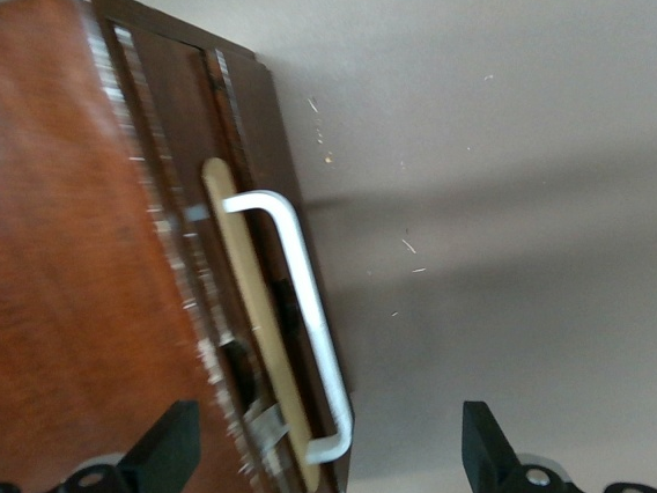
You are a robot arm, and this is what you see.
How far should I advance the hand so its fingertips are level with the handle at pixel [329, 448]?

8.8cm

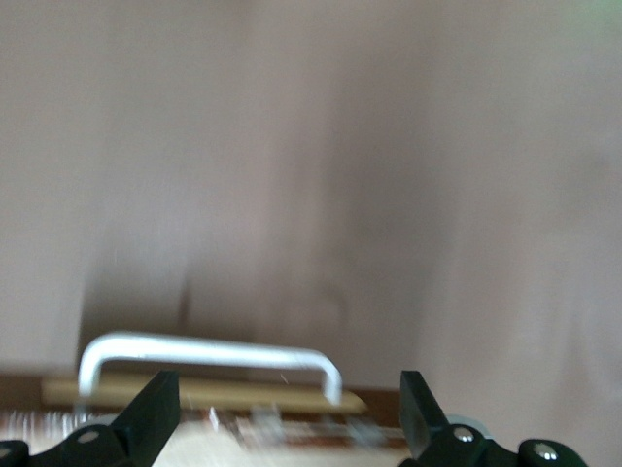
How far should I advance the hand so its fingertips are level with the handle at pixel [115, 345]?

13.0cm

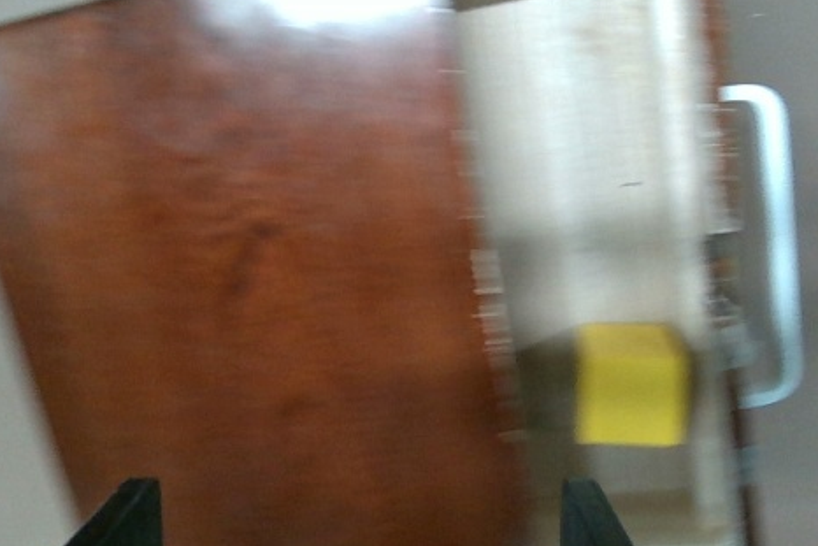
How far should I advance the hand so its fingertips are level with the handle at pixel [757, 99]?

29.9cm

